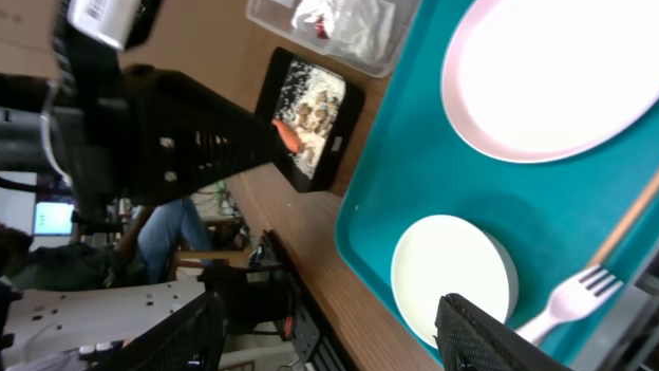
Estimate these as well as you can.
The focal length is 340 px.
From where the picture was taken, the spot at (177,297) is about 43 centimetres away.
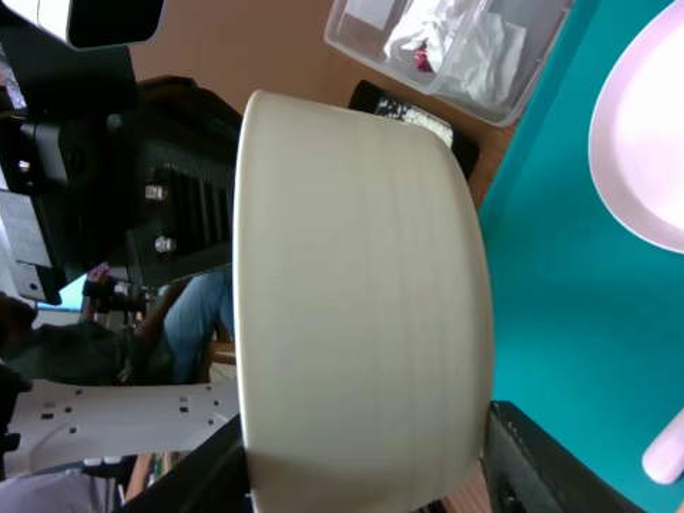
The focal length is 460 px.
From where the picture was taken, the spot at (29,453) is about 38 centimetres away.
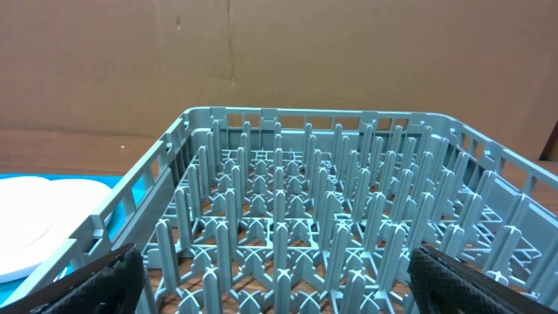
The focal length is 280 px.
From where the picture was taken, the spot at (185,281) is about 28 centimetres away.
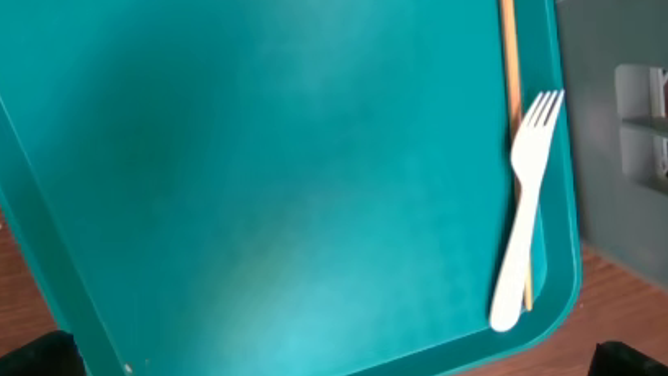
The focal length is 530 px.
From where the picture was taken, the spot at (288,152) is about 29 centimetres away.
